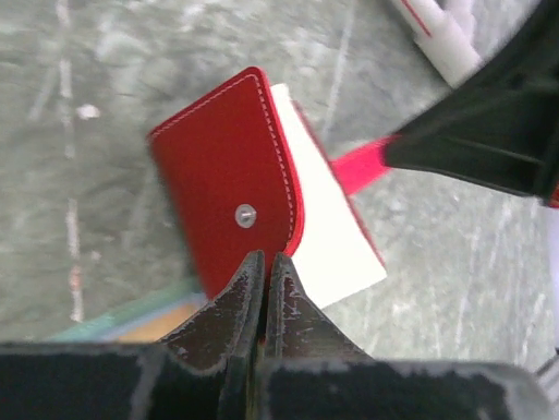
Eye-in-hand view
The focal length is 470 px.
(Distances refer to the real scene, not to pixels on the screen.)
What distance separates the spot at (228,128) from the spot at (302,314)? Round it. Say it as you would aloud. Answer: eleven centimetres
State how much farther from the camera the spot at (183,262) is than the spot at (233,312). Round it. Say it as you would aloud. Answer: thirteen centimetres
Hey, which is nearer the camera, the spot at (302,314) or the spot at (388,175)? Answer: the spot at (302,314)
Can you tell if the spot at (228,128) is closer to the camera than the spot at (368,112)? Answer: yes
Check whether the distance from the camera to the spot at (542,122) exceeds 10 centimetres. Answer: yes
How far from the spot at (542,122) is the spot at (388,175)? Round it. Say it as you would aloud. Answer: fourteen centimetres
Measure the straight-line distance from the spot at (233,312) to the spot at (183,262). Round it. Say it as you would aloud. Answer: fourteen centimetres
